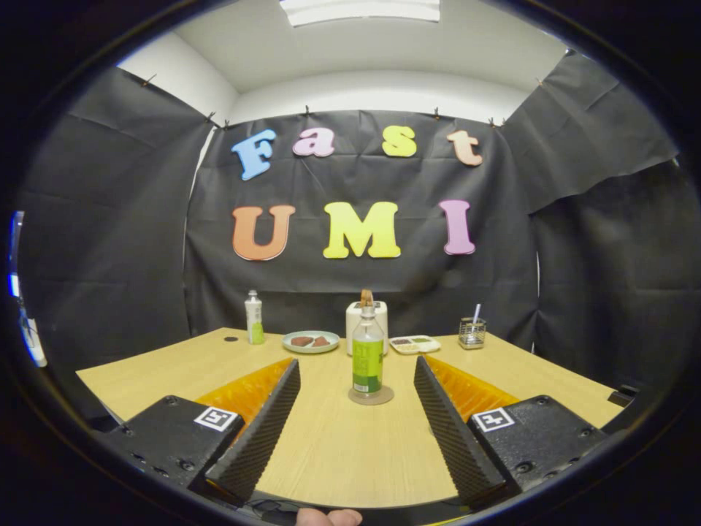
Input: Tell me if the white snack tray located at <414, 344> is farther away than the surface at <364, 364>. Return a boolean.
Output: true
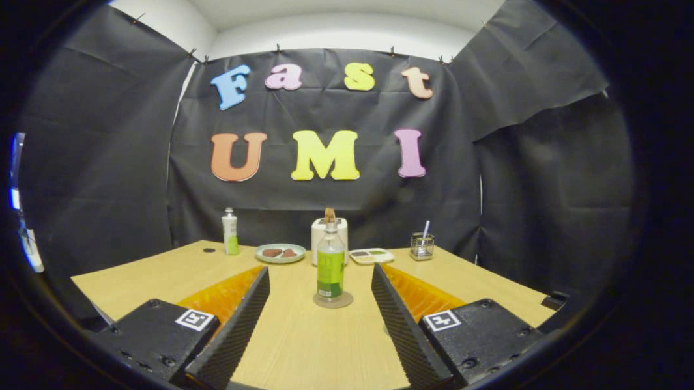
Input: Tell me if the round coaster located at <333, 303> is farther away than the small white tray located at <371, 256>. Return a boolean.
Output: false
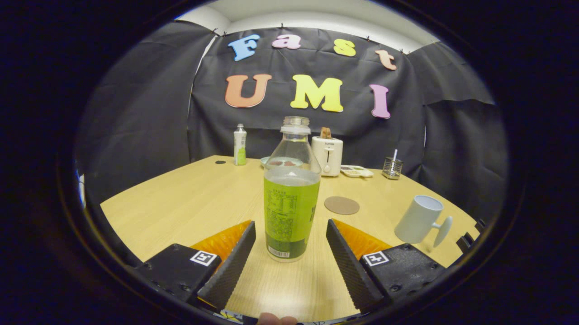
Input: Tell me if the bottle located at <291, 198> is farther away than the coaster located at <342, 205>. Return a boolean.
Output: false
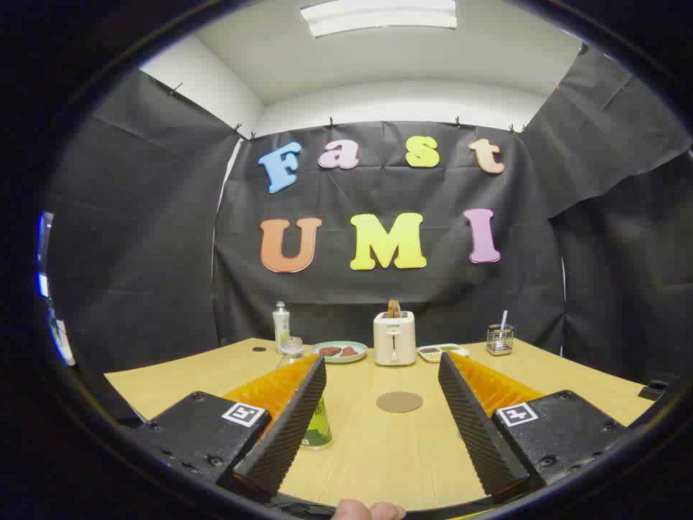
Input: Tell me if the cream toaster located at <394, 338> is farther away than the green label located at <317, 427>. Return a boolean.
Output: true
